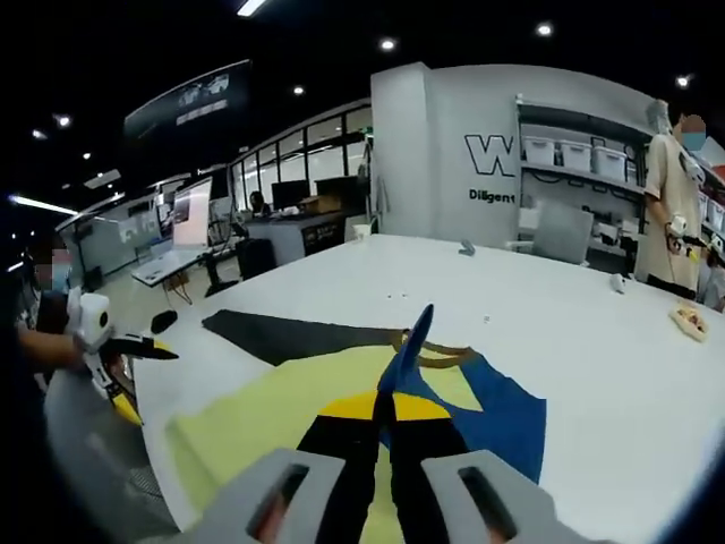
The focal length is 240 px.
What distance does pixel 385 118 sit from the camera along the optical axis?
90.38 inches

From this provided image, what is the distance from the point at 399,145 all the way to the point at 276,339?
2.581 meters

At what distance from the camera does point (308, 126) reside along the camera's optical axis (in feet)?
12.144

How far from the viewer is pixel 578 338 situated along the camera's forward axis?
1.146 feet

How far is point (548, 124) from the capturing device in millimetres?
1495

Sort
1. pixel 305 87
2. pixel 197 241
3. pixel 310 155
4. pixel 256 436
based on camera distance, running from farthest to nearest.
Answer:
pixel 310 155
pixel 305 87
pixel 197 241
pixel 256 436

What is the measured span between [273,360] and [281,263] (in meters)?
2.447

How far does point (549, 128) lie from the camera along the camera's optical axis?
152.9 cm

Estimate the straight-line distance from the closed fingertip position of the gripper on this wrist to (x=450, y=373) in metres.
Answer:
0.229

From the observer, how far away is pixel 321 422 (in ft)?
0.252

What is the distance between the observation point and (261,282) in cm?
70.9

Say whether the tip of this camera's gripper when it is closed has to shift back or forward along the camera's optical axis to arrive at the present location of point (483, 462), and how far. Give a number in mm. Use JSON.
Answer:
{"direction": "back", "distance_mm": 78}

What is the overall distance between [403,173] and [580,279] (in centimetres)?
225.5

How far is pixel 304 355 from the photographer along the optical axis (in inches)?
15.07

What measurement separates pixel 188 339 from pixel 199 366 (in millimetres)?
130

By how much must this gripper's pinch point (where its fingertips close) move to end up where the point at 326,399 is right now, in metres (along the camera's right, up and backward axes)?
(-0.077, -0.100, -0.163)

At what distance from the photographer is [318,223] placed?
7.691ft

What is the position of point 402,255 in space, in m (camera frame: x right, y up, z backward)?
(0.100, 0.107, -0.888)

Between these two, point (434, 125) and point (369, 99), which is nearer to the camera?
point (434, 125)

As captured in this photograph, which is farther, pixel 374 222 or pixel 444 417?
pixel 374 222

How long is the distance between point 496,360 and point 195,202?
3.235 ft

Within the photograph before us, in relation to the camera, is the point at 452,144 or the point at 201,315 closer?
the point at 201,315

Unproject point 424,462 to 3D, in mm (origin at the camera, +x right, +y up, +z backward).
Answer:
(14, -52, -54)

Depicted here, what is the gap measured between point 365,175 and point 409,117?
2.818 feet

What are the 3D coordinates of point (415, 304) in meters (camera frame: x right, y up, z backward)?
(0.089, -0.046, -0.540)

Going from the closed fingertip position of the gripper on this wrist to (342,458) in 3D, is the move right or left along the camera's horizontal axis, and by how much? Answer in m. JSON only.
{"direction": "left", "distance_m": 0.021}

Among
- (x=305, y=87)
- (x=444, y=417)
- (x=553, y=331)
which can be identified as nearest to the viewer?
(x=444, y=417)
